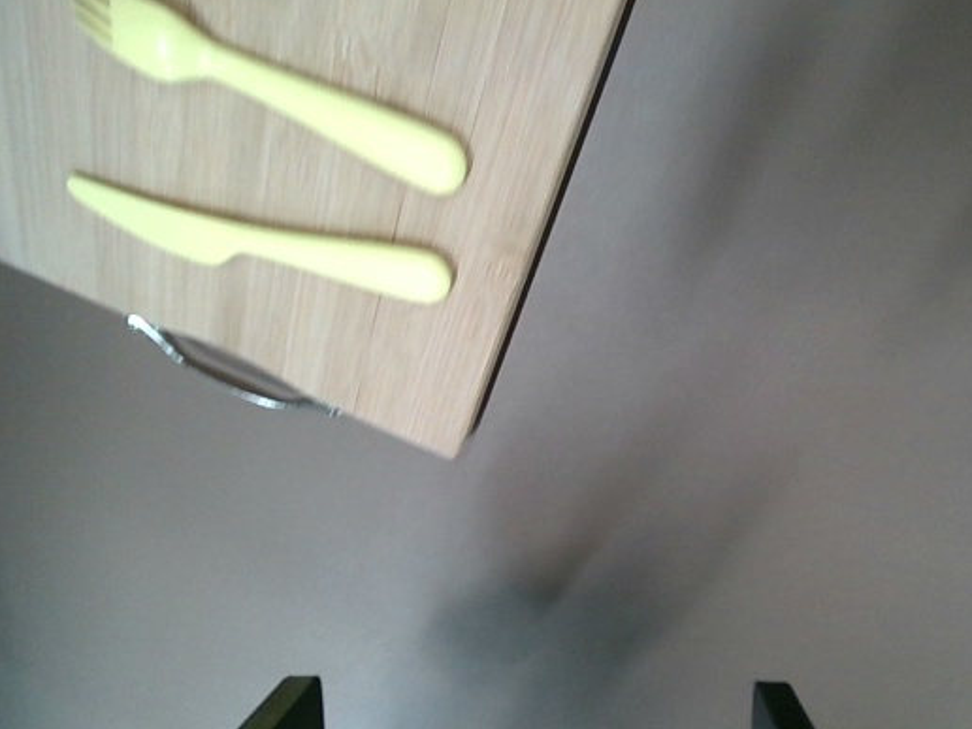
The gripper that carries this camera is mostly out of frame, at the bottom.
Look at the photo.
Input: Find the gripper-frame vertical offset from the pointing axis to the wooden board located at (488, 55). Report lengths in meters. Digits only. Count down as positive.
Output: -0.18
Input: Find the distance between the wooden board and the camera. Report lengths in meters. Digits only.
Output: 0.25
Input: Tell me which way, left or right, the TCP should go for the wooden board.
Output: left
